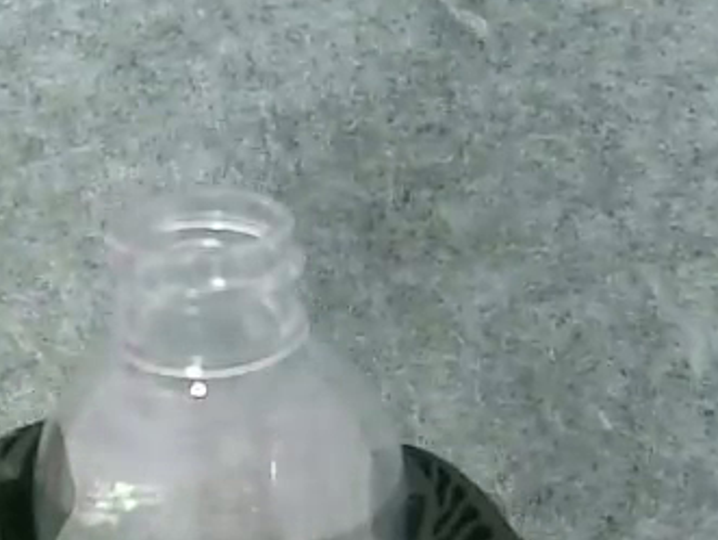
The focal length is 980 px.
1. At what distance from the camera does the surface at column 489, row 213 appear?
10.3 in
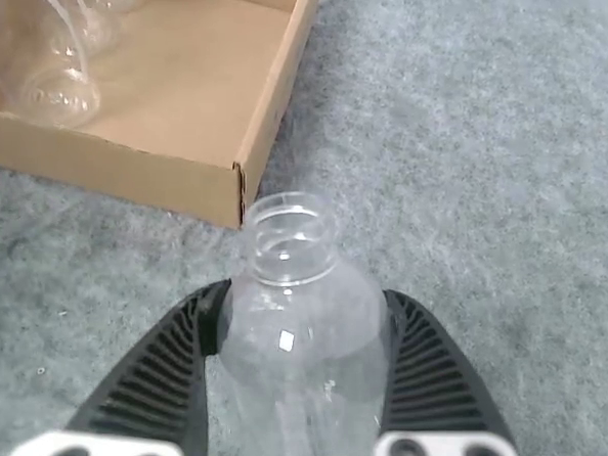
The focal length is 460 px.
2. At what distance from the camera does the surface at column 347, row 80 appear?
11.5 in
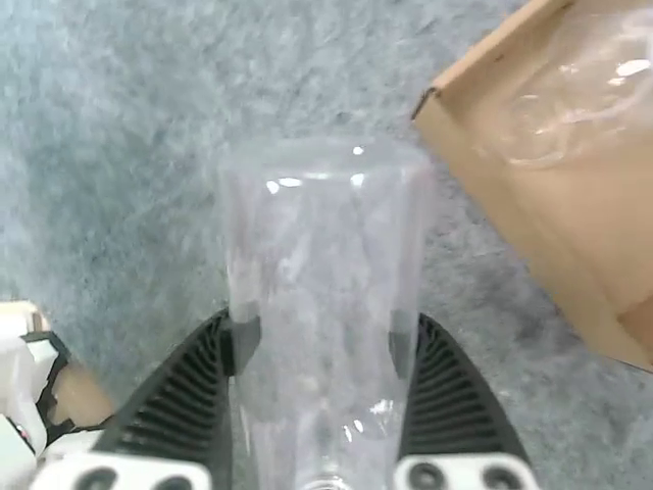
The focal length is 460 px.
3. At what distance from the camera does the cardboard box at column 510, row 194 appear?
7.6 in
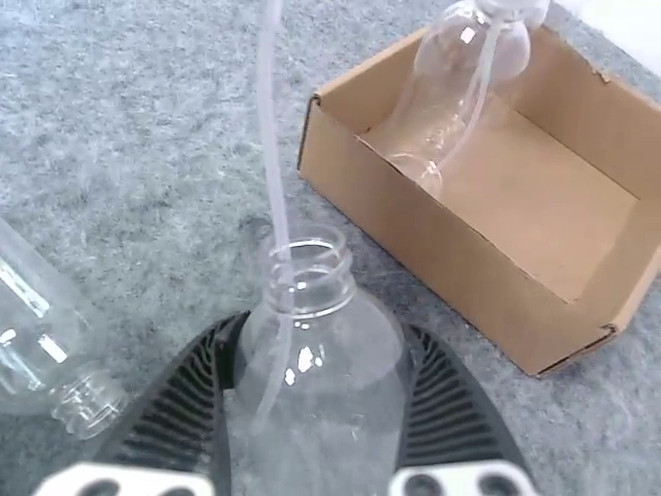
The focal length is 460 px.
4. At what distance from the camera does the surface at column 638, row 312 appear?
9.7 in
